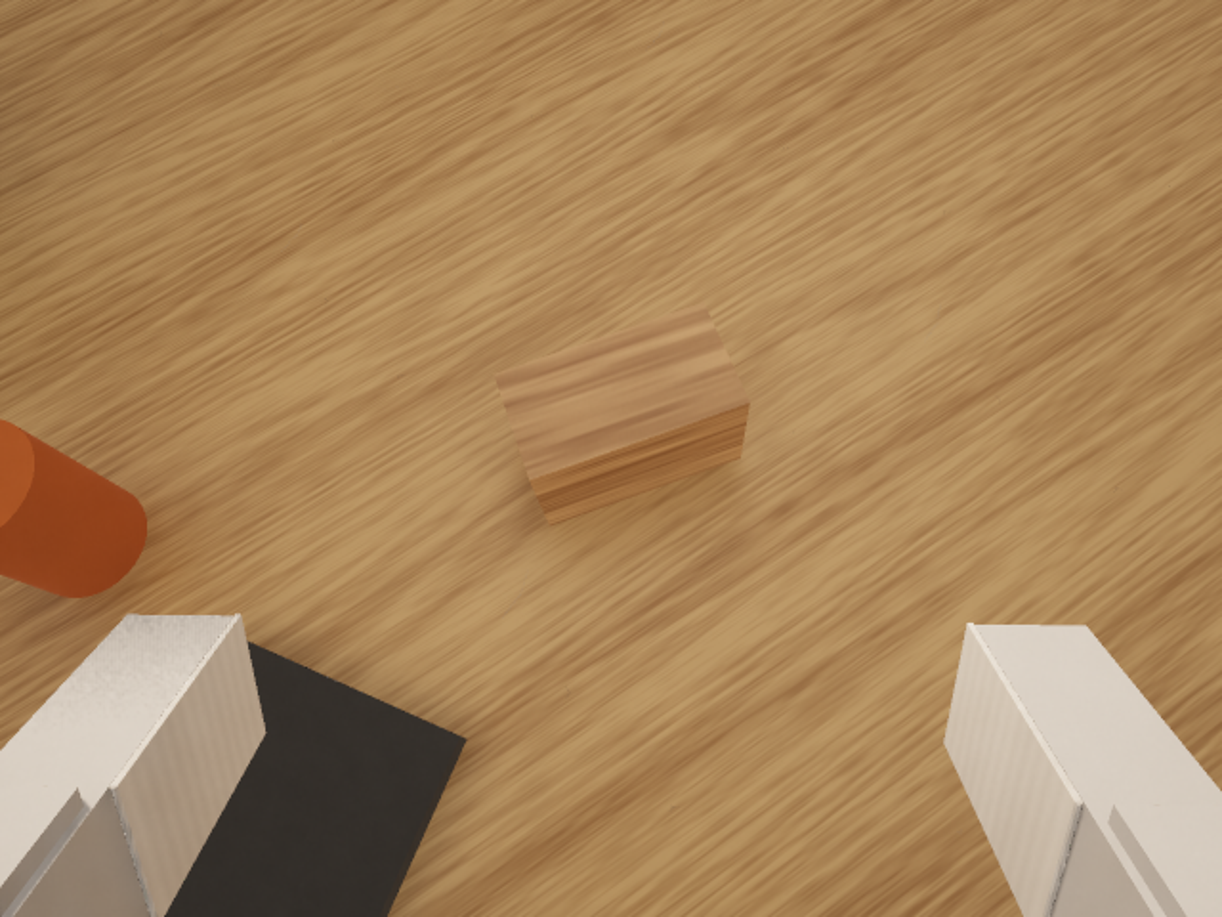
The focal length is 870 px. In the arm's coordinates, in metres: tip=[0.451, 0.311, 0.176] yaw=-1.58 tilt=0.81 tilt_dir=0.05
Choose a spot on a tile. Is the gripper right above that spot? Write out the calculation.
Tile: at (321, 803)
Going straight down, the gripper lands at: (639, 745)
Gap right in the image ≈ -0.079 m
Gap up in the image ≈ -0.016 m
Image right, in the arm's axes = (cos(yaw), sin(yaw)) = (cos(-1.58), sin(-1.58)) = (-0.009, -1.000)
Image up, in the arm's axes = (-sin(yaw), cos(yaw)) = (1.000, -0.009)
Move = gap right * image right + gap up * image up = -0.079 * (-0.009, -1.000) + (-0.016) * (1.000, -0.009) = (-0.015, 0.079) m
Goal = tip + move = (0.451, 0.311) + (-0.015, 0.079) = (0.436, 0.390) m
Length of the move = sqrt((-0.015)^2 + 0.079^2) = 0.080 m
Lined up (within 0.02 m)? 0.080 >= 0.02, so no
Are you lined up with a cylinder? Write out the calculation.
Cylinder: at (63, 520)
Going straight down, the gripper lands at: (639, 745)
Gap right in the image ≈ -0.147 m
Gap up in the image ≈ 0.052 m
Image right, in the arm's axes = (cos(yaw), sin(yaw)) = (cos(-1.58), sin(-1.58)) = (-0.009, -1.000)
Image up, in the arm's axes = (-sin(yaw), cos(yaw)) = (1.000, -0.009)
Move = gap right * image right + gap up * image up = -0.147 * (-0.009, -1.000) + 0.052 * (1.000, -0.009) = (0.053, 0.147) m
Goal = tip + move = (0.451, 0.311) + (0.053, 0.147) = (0.504, 0.458) m
Length of the move = sqrt(0.053^2 + 0.147^2) = 0.156 m
Lined up (within 0.02 m)? 0.156 >= 0.02, so no
